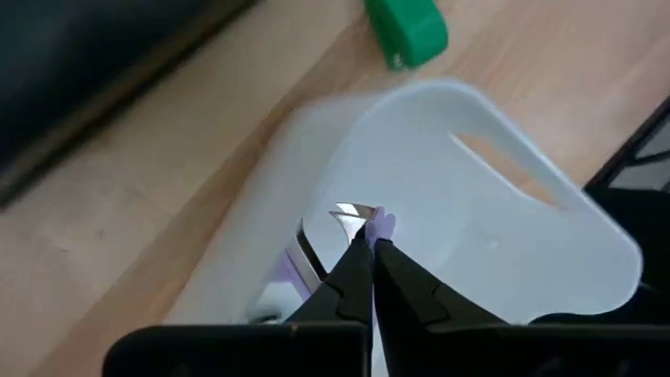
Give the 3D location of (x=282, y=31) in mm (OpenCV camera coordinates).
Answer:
(-22, -62, 131)

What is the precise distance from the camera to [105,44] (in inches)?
2.97

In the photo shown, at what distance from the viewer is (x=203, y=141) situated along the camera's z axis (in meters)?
0.135

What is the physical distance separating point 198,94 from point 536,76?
173mm

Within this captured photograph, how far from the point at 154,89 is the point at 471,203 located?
0.159 meters

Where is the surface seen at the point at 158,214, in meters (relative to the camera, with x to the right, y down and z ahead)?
(-0.073, 0.009, 0.138)

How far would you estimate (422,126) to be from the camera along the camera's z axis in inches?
6.18

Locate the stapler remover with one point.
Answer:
(356, 218)

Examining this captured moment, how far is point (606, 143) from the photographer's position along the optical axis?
0.739 ft

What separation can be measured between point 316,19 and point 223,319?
5.12 inches

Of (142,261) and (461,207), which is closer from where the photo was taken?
(142,261)

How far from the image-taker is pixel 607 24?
0.624 feet

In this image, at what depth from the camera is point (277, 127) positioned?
5.63 inches

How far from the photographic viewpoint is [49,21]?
0.231ft

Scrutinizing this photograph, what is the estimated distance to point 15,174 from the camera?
0.261 feet

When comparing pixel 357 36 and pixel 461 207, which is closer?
pixel 357 36

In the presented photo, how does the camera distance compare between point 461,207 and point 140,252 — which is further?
point 461,207

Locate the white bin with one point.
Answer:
(492, 241)

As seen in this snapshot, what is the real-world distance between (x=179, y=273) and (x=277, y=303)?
0.151 feet
